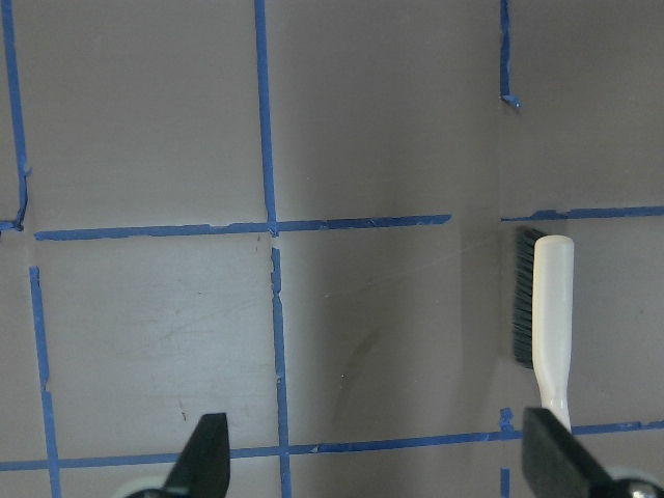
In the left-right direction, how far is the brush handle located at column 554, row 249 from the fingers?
19.5 cm to the right
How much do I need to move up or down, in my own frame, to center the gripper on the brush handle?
2.5 cm up
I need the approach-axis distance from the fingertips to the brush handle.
30.5 cm
